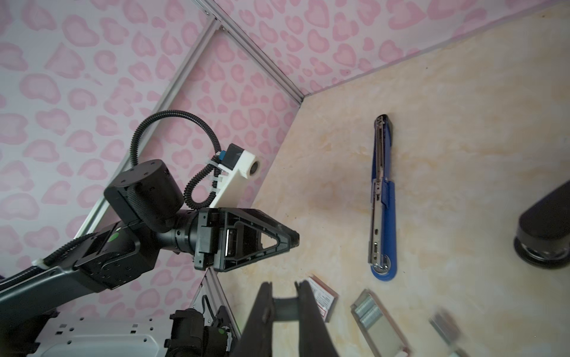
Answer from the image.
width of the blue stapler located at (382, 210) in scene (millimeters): 38
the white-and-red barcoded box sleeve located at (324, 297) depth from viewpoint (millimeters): 343
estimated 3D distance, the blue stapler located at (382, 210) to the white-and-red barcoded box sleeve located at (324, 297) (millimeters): 170
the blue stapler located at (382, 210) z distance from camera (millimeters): 321
